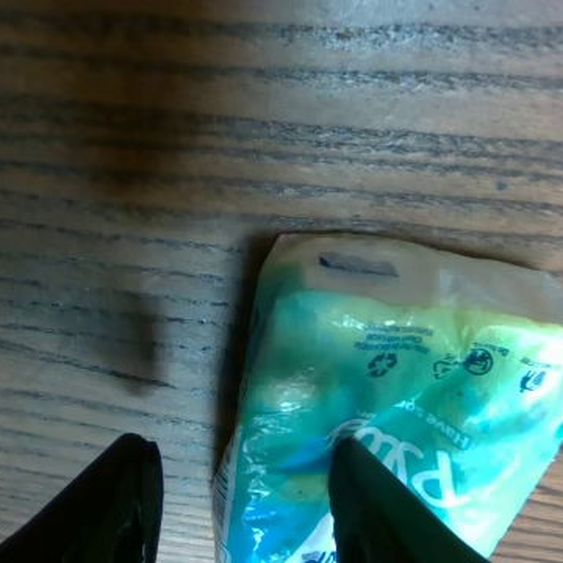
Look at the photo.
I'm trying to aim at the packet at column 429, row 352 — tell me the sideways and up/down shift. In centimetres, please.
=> right: 3.0 / up: 2.9
